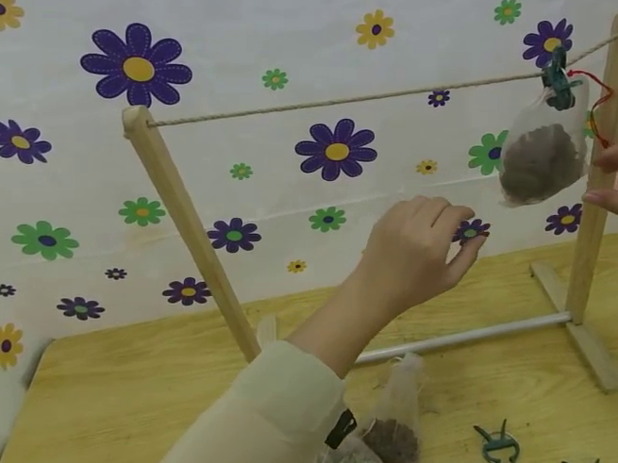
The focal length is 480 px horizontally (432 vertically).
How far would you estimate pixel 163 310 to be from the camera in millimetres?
778

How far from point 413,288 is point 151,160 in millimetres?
219

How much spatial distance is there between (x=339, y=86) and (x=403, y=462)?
0.47 m

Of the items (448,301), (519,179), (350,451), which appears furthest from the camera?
(448,301)

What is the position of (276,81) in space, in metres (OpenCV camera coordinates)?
(-0.034, -0.178, 0.513)

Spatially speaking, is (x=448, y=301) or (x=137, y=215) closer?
(x=137, y=215)

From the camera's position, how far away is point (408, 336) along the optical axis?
2.199 feet

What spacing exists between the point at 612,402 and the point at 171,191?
551 mm

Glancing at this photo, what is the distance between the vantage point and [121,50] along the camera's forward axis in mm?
475

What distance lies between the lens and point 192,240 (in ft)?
1.36

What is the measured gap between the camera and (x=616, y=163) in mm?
347

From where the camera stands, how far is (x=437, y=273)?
0.37 metres

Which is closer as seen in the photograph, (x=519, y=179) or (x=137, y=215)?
(x=519, y=179)

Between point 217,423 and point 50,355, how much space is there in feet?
1.88

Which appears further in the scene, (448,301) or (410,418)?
(448,301)

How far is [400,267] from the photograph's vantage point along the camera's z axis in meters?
0.37

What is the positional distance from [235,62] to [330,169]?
182mm

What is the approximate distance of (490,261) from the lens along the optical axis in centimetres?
73.1

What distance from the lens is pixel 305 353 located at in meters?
0.35

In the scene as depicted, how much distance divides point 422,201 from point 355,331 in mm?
130

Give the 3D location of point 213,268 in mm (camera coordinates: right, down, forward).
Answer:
(-87, 38, 461)

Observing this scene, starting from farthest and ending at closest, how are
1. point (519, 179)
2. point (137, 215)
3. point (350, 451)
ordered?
1. point (137, 215)
2. point (350, 451)
3. point (519, 179)

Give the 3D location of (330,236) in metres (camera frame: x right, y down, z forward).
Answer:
(0.031, 0.008, 0.701)
